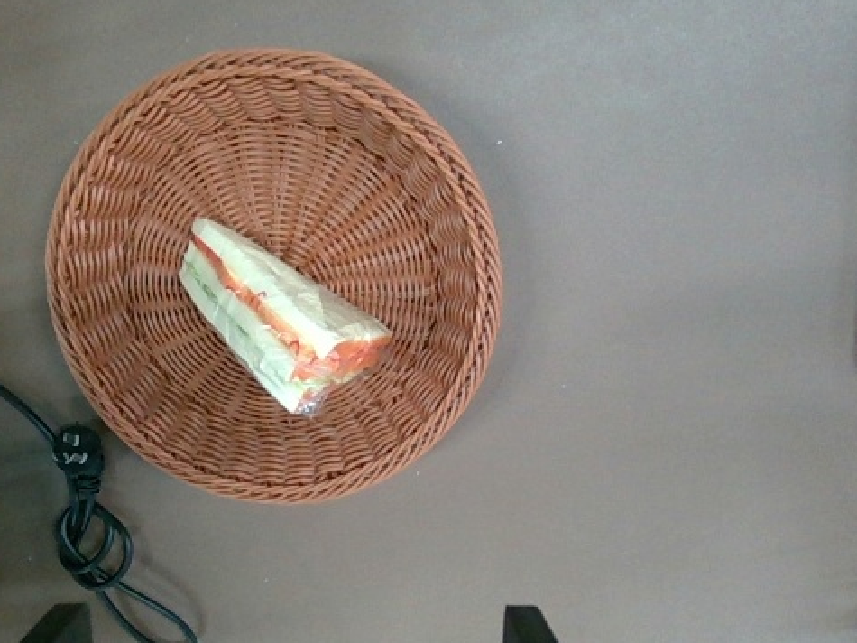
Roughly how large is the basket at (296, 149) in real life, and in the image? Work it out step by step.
Physical span: about 28.8 cm
Opposite edges: (49, 276), (500, 276)
Apparent span = 500 - 49 = 451 px
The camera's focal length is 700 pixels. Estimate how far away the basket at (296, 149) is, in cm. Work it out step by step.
Depth = focal length * physical span / apparent span = 700 * 28.8 / 451 = 44.7 cm
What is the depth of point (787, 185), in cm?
46.5
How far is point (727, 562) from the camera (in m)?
0.567
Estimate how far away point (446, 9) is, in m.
0.436
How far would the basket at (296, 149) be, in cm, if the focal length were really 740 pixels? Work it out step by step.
Depth = focal length * physical span / apparent span = 740 * 28.8 / 451 = 47.3 cm
